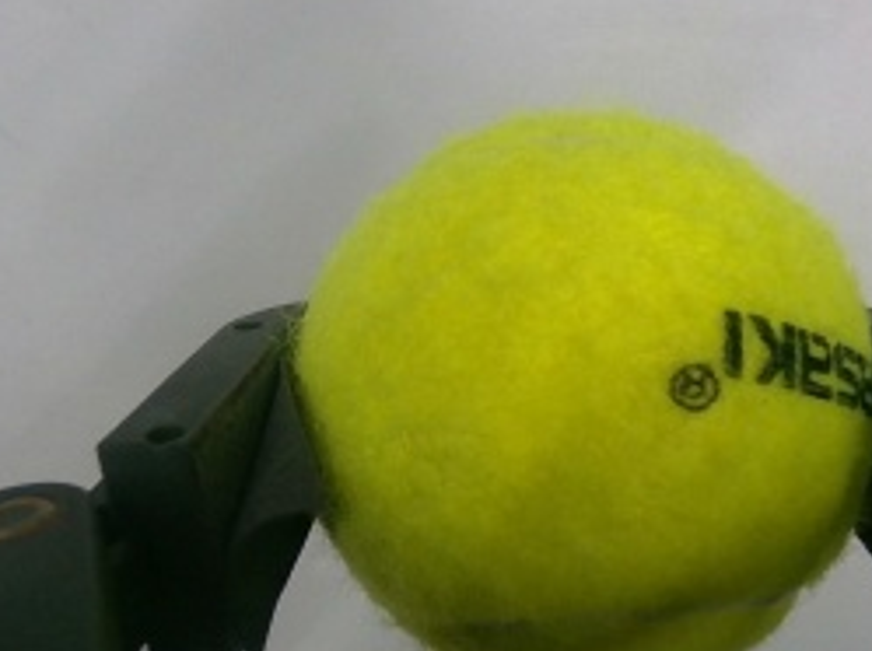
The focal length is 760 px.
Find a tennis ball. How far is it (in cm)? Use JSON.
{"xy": [583, 355], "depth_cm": 7.7}
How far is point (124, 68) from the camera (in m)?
0.16
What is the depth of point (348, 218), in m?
0.17
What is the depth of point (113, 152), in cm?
16.4
